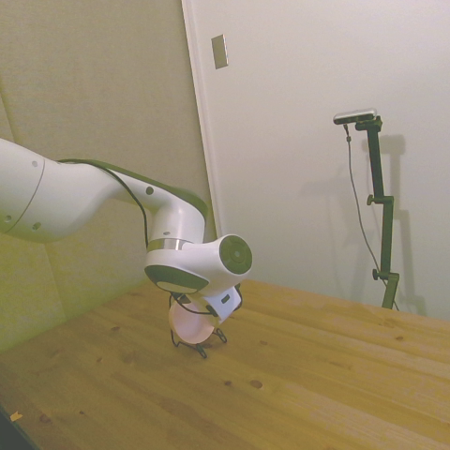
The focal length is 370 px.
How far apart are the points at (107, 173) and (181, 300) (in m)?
0.415
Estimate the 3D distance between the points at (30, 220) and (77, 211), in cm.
5.5
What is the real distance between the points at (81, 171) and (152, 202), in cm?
14.7
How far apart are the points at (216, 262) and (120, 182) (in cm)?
19.3
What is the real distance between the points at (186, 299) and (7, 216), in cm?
47.7
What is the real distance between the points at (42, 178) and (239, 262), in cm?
31.3
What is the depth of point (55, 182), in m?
0.454
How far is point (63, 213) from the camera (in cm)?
46.0
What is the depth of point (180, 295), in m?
0.852
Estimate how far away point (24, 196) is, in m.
0.426
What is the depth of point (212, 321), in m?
0.787
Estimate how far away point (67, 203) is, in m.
0.463
